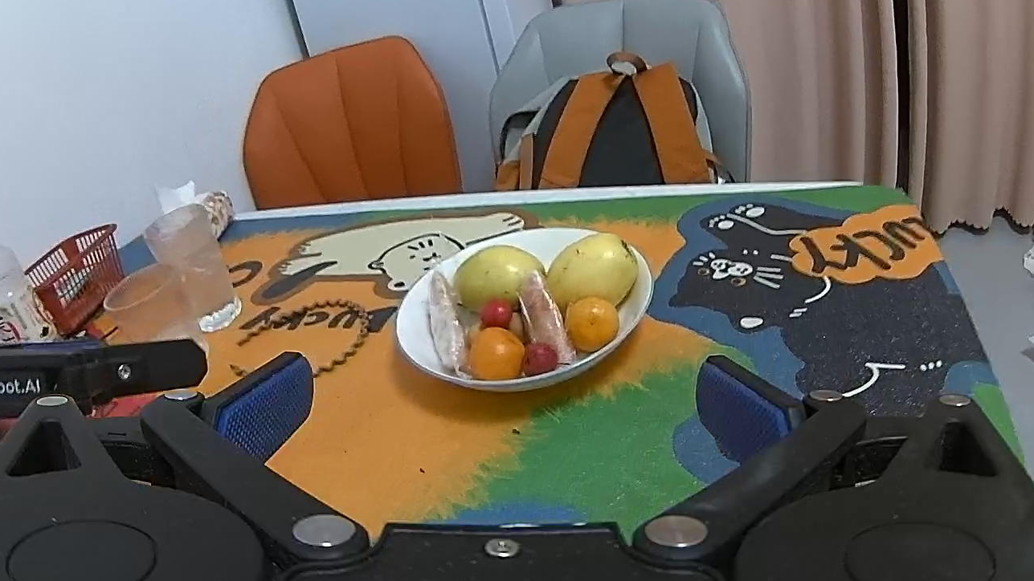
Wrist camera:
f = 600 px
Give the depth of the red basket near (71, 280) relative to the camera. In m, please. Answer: about 0.668 m
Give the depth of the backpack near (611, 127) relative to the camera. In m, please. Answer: about 0.927 m
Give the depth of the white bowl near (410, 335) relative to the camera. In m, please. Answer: about 0.469 m
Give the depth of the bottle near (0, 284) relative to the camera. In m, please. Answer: about 0.451 m
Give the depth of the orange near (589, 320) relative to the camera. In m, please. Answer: about 0.420 m
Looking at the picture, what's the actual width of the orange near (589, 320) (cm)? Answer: about 3.8 cm
